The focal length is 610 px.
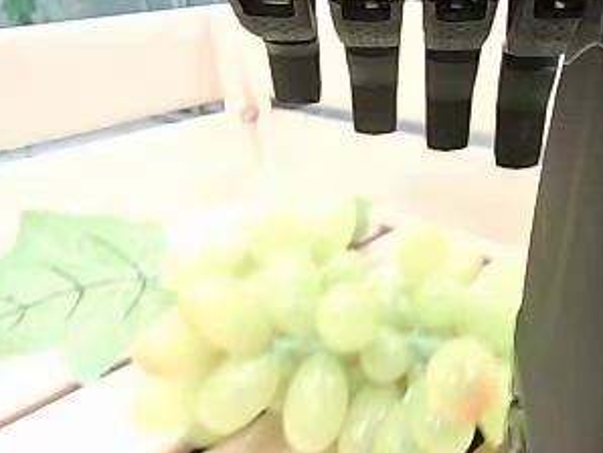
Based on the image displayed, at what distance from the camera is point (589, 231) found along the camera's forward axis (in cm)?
6.1

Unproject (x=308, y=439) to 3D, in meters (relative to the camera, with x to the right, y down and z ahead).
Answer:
(0.003, 0.066, 0.198)

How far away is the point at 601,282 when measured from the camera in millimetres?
60

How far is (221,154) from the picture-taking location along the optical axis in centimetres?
40.7

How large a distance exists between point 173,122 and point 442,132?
0.818 ft

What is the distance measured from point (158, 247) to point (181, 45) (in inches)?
7.02

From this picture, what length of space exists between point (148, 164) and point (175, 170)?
16 mm

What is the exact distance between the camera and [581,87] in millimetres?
61

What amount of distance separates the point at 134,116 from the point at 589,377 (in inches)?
13.57

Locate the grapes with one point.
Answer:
(334, 367)

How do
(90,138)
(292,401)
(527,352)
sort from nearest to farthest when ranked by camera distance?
(527,352) → (292,401) → (90,138)

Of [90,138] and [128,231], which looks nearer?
[128,231]

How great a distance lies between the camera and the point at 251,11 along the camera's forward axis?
13.8 cm

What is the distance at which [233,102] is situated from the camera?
405 millimetres

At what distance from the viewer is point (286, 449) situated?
0.699 feet

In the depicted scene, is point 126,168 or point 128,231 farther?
point 126,168

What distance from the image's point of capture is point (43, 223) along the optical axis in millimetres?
239

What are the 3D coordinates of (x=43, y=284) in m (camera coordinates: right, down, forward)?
(-0.094, 0.021, 0.249)
